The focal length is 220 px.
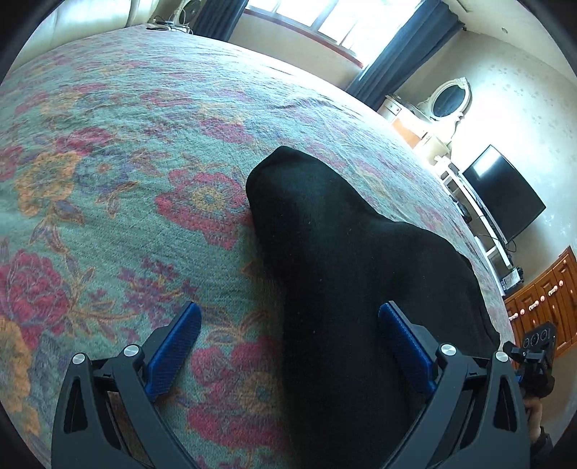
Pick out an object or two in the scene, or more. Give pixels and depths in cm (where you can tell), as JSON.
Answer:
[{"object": "oval white-framed mirror", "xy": [449, 99]}, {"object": "black pants", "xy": [346, 274], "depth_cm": 11.9}, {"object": "black television", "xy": [505, 194]}]

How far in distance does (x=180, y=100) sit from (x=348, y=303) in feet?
0.978

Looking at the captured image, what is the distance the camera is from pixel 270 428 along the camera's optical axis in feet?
0.263

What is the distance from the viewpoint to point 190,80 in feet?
0.897

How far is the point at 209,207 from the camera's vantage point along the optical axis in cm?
14.7

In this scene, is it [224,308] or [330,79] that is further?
[330,79]

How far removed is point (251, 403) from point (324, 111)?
1.994 ft

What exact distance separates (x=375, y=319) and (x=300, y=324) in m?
0.044

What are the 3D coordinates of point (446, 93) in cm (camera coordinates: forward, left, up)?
(192.5, -218.5, 203.0)

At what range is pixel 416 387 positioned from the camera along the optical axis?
0.205 feet

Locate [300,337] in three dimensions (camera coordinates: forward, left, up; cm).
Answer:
(10.1, -0.5, -4.8)

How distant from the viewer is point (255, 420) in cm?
8.0

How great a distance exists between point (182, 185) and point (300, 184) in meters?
0.087

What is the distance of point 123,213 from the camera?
11.0cm

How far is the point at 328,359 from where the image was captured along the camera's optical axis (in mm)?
90

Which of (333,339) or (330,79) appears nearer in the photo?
(333,339)

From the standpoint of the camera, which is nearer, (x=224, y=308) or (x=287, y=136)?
(x=224, y=308)

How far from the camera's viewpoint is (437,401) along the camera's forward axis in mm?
40
